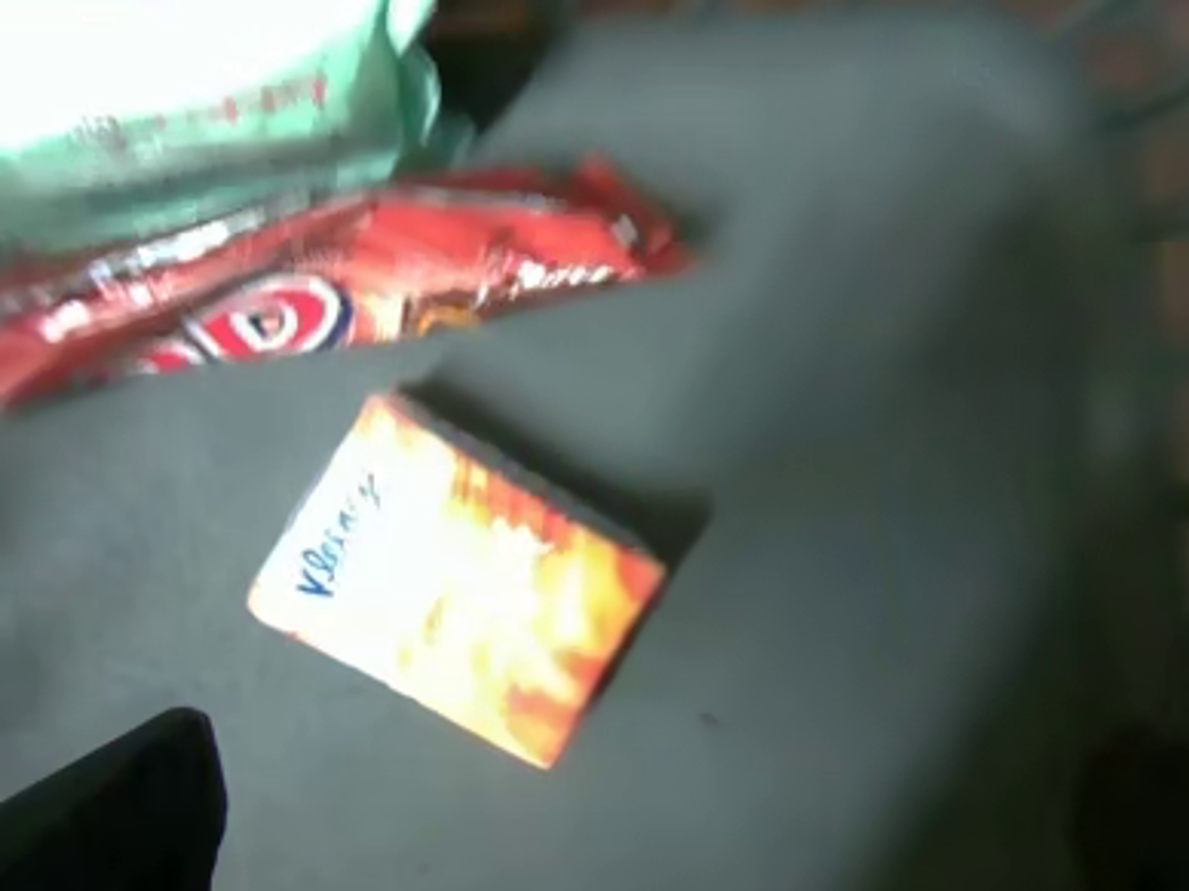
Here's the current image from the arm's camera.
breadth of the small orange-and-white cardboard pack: 7.2 centimeters.
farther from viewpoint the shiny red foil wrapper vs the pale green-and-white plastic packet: The shiny red foil wrapper.
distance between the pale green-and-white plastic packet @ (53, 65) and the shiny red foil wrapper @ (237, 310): 6.4 centimeters.
